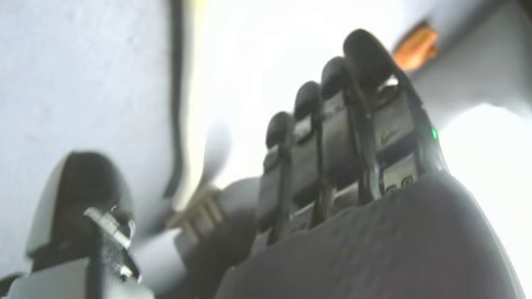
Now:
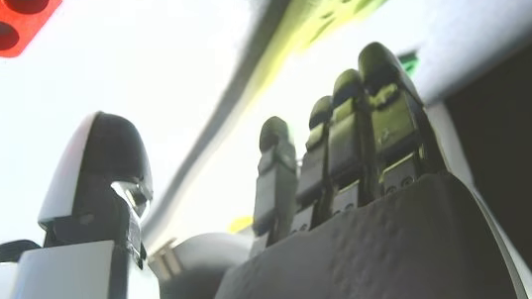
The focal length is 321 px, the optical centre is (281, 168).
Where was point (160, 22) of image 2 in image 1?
out of view
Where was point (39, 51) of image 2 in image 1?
out of view
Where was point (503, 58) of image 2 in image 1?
out of view
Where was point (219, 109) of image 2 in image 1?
[172, 24]
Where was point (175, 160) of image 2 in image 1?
[159, 96]
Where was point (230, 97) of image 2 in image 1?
[176, 6]
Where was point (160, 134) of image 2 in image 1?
[120, 62]
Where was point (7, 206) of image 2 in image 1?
[9, 151]
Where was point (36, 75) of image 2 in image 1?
out of view
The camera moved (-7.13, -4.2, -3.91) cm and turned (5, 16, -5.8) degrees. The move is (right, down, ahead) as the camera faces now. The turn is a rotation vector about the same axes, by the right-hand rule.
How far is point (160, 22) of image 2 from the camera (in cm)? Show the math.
In image 1: out of view, so can't triangulate
Estimated depth ~ 14.1 cm
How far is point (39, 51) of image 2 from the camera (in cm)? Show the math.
In image 1: out of view, so can't triangulate
Estimated depth ~ 12.6 cm
